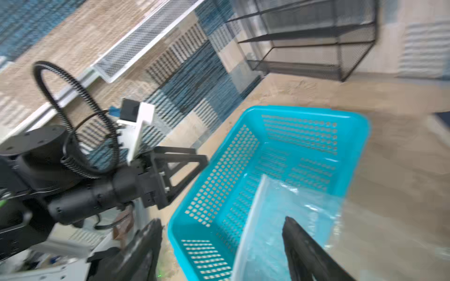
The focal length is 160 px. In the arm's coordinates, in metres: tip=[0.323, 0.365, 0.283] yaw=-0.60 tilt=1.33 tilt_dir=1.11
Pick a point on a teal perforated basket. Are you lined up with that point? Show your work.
Teal perforated basket: at (302, 145)
Going straight down, the gripper lands: below the picture
Error right in the picture ≈ 0.085 m
Error up in the picture ≈ 0.228 m
Picture right, in the arm's axes = (cos(yaw), sin(yaw)) = (cos(-0.60), sin(-0.60)) = (0.825, -0.565)
Picture up, in the arm's axes = (-sin(yaw), cos(yaw)) = (0.565, 0.825)
Move = error right * picture right + error up * picture up = 0.085 * (0.825, -0.565) + 0.228 * (0.565, 0.825) = (0.199, 0.140) m
Goal = tip + move = (0.323, 0.365) + (0.199, 0.140) = (0.522, 0.505) m
Distance to move = sqrt(0.199^2 + 0.140^2) = 0.243 m
Lined up (within 0.02 m)? 0.243 >= 0.02, so no
